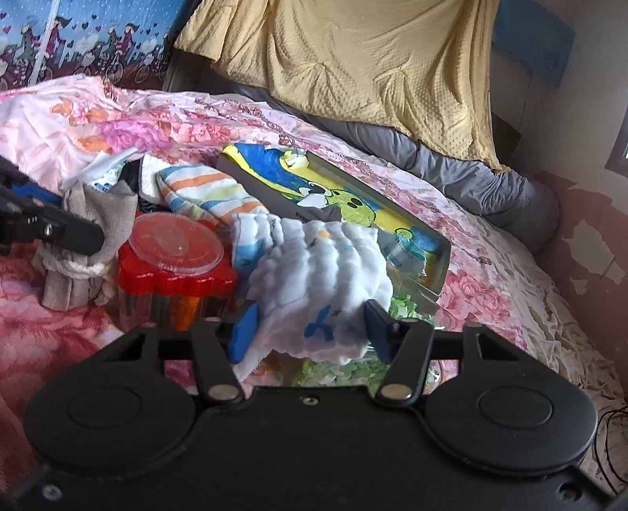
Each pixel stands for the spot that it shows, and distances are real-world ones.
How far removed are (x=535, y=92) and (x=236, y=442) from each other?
2.33 meters

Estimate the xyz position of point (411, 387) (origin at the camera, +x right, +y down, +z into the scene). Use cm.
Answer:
(2.2, 3.0, 6.2)

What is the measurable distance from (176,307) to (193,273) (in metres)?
0.03

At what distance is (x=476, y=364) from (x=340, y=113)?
3.956 feet

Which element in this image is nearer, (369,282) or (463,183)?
(369,282)

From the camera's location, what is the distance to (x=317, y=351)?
0.460 feet

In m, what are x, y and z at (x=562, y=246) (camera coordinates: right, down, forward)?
(1.114, -0.063, 0.988)

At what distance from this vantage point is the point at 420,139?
1.09 metres

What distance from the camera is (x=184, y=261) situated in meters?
0.15

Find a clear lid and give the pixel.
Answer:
[177, 256]

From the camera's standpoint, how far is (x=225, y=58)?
3.381 feet

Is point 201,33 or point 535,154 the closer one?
point 201,33

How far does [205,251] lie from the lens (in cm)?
16.9

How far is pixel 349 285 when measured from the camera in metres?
0.15

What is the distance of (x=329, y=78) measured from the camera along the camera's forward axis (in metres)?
1.08

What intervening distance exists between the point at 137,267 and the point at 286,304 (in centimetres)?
8.3

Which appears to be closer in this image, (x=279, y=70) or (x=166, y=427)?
(x=166, y=427)

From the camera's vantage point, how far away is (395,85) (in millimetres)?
1126
